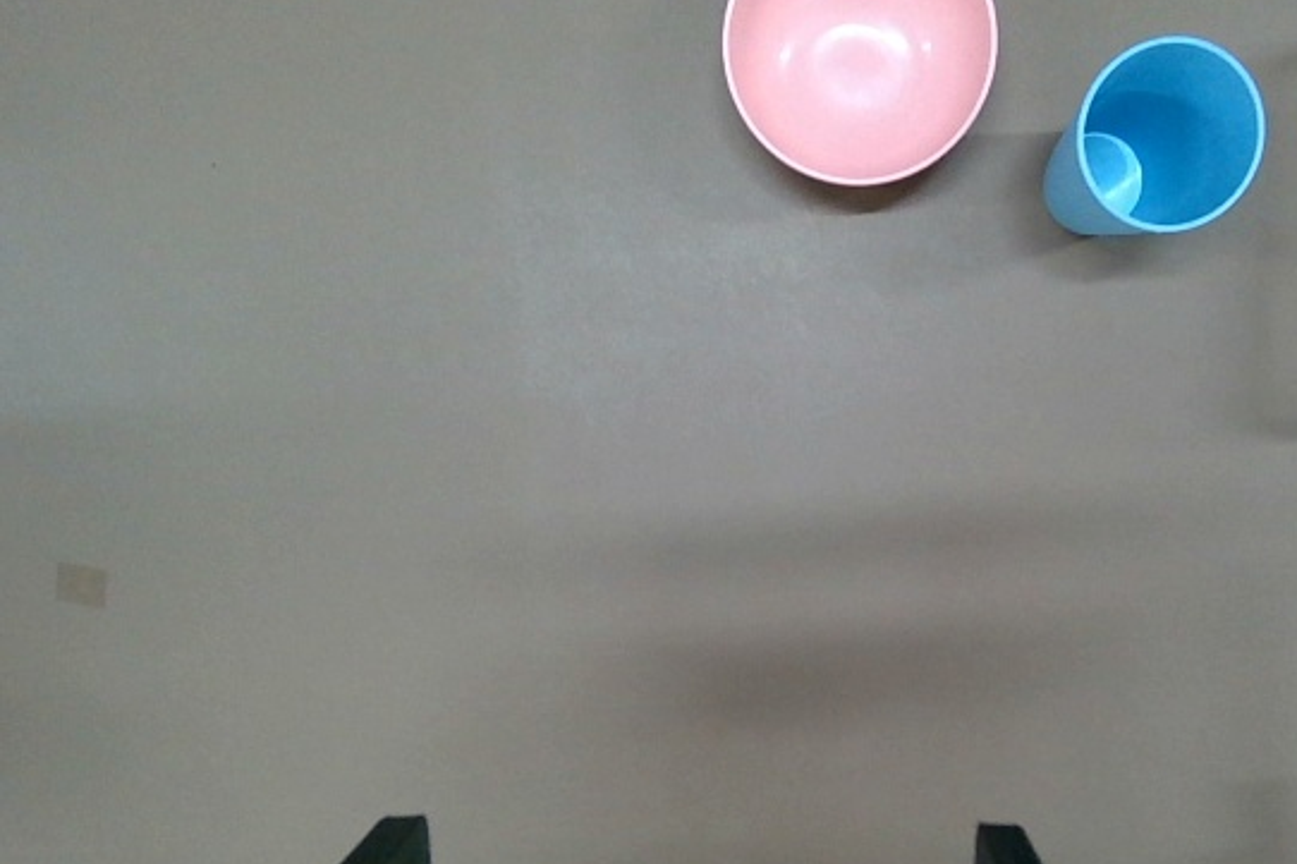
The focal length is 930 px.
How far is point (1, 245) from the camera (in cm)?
52.5
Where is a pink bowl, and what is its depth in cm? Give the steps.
Position in the image: (857, 29)
Edges: (723, 56), (994, 56)
Size in the image = 994 - 723 = 271 px
Physical size ≈ 13.3 cm
Depth = focal length * physical size / size in the image = 930 * 13.3 / 271 = 45.6 cm
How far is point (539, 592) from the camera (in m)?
0.548
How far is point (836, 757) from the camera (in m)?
0.559
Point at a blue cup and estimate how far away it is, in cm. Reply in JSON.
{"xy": [1161, 144], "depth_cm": 47.7}
